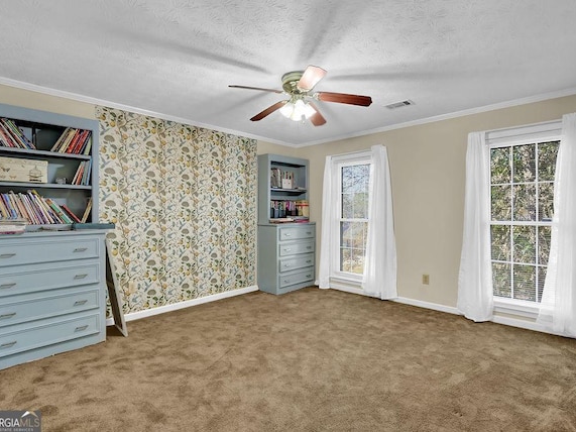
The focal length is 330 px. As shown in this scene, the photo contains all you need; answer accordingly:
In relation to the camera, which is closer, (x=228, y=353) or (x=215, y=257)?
(x=228, y=353)

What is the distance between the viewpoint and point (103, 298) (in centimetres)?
310

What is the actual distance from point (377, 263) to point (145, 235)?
2.96 m

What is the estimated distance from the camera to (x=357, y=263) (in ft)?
16.1

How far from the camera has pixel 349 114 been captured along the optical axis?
12.5 ft

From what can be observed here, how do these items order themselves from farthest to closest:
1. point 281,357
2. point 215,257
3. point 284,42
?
1. point 215,257
2. point 281,357
3. point 284,42

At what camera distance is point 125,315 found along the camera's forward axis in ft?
12.1

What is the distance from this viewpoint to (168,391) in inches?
87.6

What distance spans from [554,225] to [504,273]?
0.71m

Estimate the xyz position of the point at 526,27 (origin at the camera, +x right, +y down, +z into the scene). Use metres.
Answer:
(1.49, -1.18, 1.99)

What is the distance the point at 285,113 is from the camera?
2.80 m

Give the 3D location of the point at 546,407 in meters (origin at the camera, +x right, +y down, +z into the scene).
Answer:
(1.61, 1.19, 1.97)

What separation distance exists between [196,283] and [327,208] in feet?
7.19

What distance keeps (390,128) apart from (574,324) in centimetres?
289

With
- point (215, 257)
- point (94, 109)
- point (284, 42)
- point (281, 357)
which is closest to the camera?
point (284, 42)

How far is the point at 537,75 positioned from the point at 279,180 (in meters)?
3.36

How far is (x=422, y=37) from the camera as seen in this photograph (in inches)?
83.9

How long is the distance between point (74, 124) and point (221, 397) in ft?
8.95

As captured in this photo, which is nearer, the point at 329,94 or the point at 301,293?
the point at 329,94

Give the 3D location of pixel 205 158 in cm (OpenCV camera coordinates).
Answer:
(-110, -76, 438)

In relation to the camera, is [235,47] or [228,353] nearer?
[235,47]

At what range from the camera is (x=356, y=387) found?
2.24m

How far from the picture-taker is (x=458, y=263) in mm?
3752
